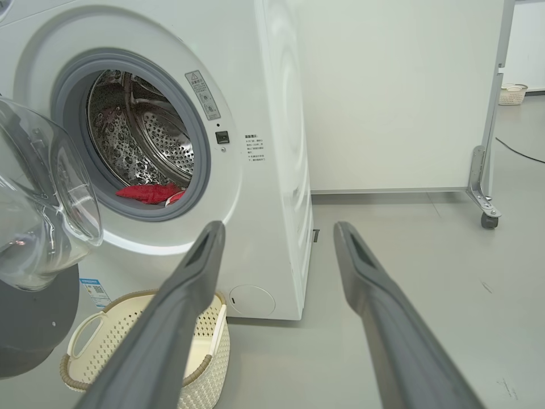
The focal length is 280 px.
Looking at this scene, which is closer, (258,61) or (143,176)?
(258,61)

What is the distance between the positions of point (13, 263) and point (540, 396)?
2.814 ft

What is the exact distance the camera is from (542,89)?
105.75 inches

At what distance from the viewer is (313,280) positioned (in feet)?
2.733

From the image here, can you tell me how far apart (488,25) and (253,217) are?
0.892 meters

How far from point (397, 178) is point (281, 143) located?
767 millimetres

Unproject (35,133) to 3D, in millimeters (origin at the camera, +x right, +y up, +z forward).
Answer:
(-339, 102, 393)

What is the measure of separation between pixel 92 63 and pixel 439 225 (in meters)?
1.108

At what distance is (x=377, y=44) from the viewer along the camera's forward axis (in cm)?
89.7

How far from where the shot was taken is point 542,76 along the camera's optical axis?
2.636 meters

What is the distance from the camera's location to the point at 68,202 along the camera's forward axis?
39.6cm

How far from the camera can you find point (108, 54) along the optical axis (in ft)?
1.539

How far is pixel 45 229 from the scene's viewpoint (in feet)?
1.135

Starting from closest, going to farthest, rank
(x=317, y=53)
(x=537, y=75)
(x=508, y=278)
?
(x=508, y=278), (x=317, y=53), (x=537, y=75)

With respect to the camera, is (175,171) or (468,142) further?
(468,142)

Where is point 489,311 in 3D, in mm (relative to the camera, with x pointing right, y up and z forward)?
(525, -258, 651)

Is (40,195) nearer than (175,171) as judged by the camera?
Yes

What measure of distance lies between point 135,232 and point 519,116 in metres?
2.792

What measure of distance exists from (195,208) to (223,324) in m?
0.241

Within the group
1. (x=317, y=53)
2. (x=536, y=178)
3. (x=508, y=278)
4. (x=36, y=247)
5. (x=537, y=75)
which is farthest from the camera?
(x=537, y=75)

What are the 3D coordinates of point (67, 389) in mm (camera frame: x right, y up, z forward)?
(-474, -425, 587)

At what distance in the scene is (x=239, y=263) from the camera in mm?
609

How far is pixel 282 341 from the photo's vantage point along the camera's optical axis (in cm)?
64.9
